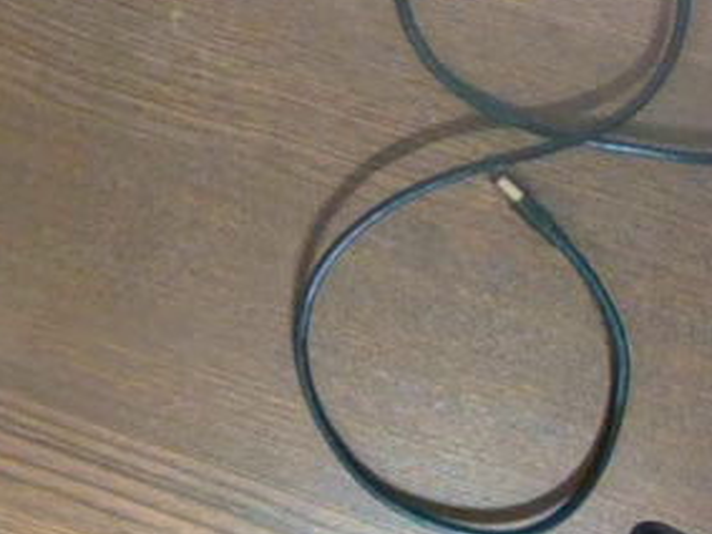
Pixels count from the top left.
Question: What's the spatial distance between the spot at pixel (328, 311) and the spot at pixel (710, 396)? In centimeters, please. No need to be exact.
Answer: approximately 18 centimeters

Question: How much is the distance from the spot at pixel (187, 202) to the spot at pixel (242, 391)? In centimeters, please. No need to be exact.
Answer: approximately 9 centimeters

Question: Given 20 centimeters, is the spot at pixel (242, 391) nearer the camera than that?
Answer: no

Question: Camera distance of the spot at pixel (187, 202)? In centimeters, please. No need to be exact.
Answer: approximately 37 centimeters

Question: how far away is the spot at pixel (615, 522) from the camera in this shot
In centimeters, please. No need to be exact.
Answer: approximately 39 centimeters

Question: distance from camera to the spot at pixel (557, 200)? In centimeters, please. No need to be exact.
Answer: approximately 39 centimeters

